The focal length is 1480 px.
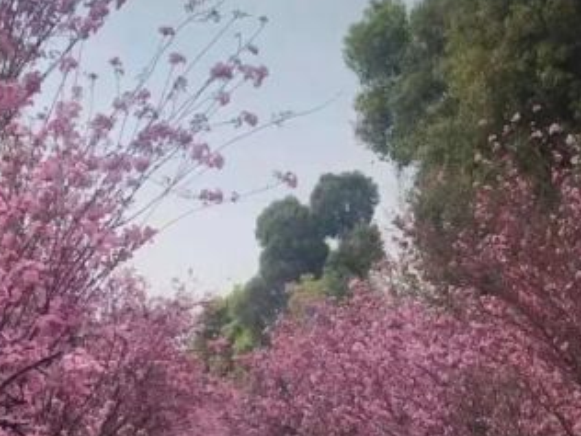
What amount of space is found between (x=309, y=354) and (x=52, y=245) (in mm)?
26526

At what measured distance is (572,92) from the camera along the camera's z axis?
886 inches

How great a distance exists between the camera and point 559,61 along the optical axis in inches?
886

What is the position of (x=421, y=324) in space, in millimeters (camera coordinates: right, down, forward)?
(2097, 1701, 23582)

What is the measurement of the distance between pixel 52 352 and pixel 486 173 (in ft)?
49.9

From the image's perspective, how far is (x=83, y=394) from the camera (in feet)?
32.8

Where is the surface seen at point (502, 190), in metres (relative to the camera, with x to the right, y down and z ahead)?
(2.37, -0.31, 16.56)

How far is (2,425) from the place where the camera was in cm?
773

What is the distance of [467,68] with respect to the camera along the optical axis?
2477 cm

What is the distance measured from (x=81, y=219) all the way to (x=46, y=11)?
1564 millimetres

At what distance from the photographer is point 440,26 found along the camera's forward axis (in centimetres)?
3328

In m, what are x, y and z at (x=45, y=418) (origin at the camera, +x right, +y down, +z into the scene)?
(-1.64, 1.34, 9.84)

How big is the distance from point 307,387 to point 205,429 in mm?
12761

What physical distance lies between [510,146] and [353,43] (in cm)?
2315

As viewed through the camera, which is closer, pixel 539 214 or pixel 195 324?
pixel 539 214

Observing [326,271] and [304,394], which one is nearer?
[304,394]

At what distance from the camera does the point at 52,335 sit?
8306 millimetres

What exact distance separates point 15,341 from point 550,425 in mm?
10006

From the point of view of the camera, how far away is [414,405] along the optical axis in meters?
23.0

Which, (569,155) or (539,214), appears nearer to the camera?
(539,214)

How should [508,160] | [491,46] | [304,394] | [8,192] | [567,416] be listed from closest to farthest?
1. [8,192]
2. [567,416]
3. [508,160]
4. [491,46]
5. [304,394]

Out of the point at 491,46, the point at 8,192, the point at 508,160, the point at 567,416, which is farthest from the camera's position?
the point at 491,46

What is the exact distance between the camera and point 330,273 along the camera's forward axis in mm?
62669
